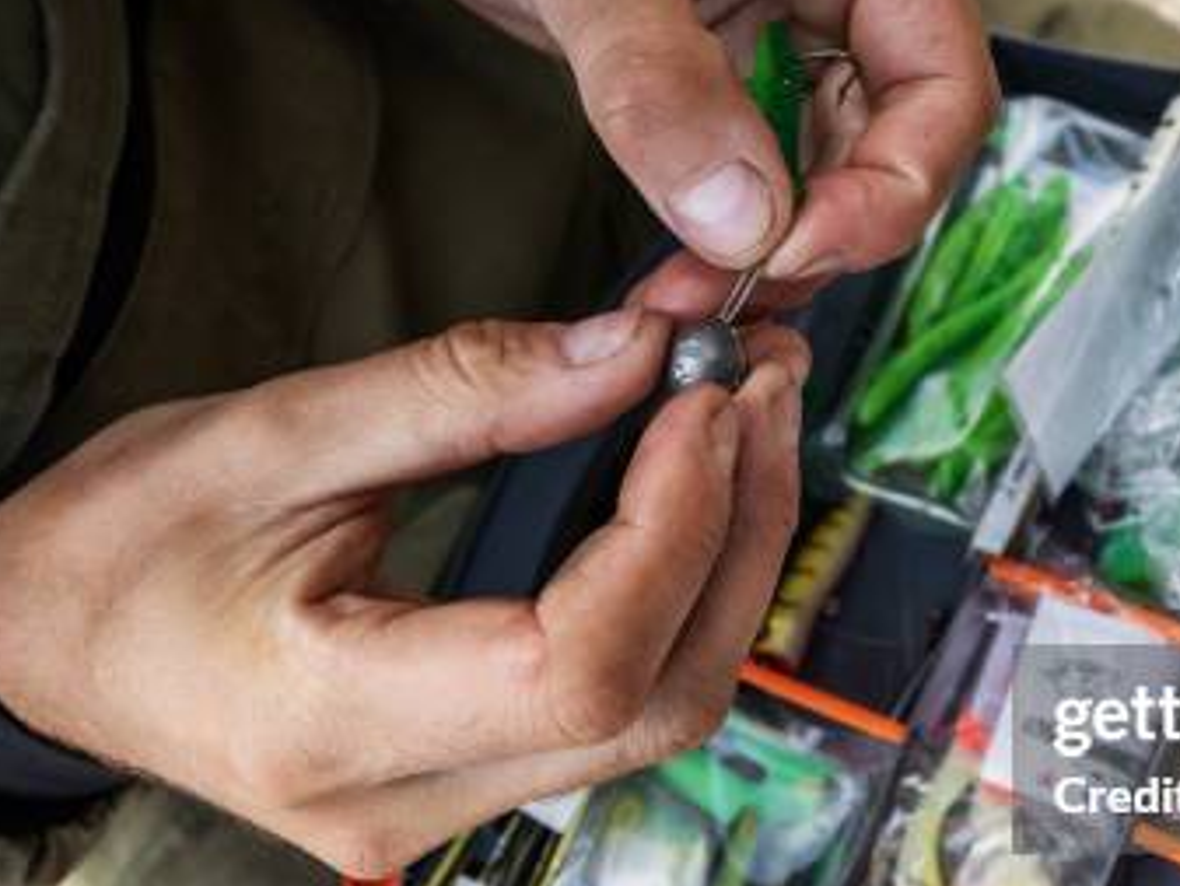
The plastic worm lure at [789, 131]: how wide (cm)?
1.3 centimeters
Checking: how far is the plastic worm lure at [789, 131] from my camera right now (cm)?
41.9 centimeters
